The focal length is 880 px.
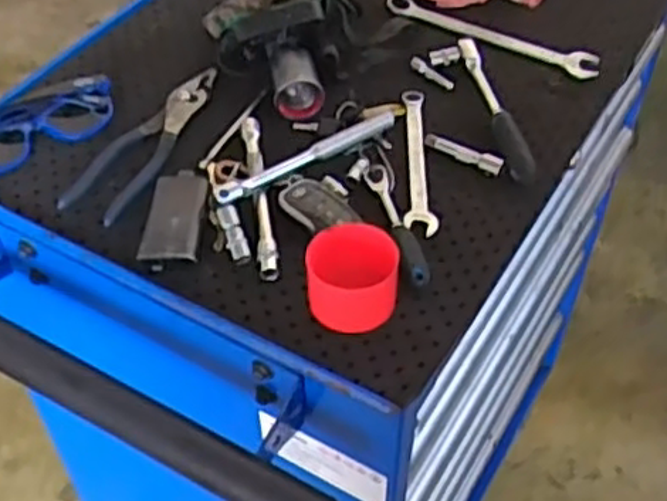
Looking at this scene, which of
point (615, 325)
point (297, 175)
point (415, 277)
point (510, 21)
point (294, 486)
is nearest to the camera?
point (294, 486)

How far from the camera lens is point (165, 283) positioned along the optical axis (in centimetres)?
68.4

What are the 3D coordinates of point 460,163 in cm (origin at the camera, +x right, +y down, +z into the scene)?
(11.0, -7.5, 76.2)

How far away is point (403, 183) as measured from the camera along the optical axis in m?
0.748

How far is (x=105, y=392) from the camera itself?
0.676 metres

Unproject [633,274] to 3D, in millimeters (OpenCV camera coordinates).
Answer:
(669, 53, 1936)

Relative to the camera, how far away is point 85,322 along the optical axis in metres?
0.768

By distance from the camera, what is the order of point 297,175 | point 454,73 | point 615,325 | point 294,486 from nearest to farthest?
1. point 294,486
2. point 297,175
3. point 454,73
4. point 615,325

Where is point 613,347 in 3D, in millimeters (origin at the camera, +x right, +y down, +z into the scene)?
(577, 198, 1786)

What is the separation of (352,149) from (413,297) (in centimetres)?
17.4

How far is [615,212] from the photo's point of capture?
2061 millimetres

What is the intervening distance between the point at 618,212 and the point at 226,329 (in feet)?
5.262

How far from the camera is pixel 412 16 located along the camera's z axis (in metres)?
0.901

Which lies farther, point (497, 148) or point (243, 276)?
point (497, 148)

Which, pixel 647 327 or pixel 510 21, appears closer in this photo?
pixel 510 21

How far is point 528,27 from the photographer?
3.083 ft

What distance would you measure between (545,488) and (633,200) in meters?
0.831

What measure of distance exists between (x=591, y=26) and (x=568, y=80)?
0.336 feet

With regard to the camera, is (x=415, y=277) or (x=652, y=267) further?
(x=652, y=267)

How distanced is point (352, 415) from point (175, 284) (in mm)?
169

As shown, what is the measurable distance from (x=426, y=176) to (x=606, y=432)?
1.091m

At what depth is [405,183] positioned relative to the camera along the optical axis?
0.750m

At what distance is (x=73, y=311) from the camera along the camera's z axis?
0.775 metres
